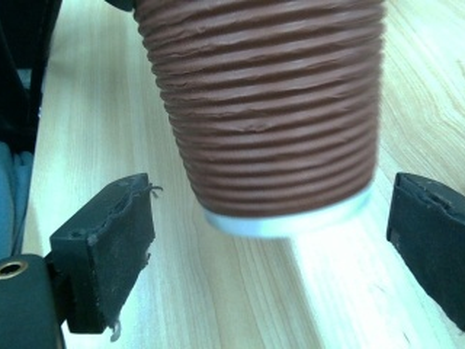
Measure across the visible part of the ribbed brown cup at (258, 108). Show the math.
Actual size ≈ 5.9 cm
Opposite edges: (166, 108), (377, 108)
Size in the image = 377 − 166 = 211 px
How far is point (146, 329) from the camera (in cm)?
17.3
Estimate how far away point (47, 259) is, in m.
0.066
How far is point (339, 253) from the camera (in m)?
0.184
